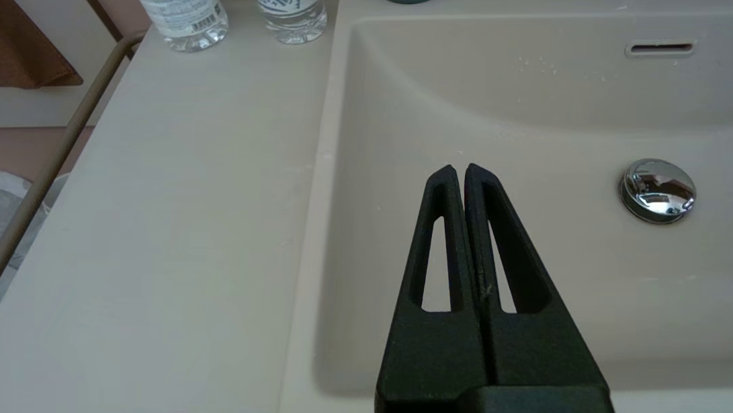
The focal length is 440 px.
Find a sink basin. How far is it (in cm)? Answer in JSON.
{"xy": [706, 296], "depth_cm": 37.4}
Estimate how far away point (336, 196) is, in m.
0.280
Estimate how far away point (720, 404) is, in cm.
20.4
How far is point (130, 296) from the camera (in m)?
0.311
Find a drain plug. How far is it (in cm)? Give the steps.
Location: (658, 189)
Edges: (623, 178), (692, 206)
Apparent span = √((692 - 623)² + (206 - 178)²) = 74 px
Actual span ≈ 6.7 cm
Distance = focal length · actual span / apparent span = 440 · 6.7 / 74 = 39.8 cm
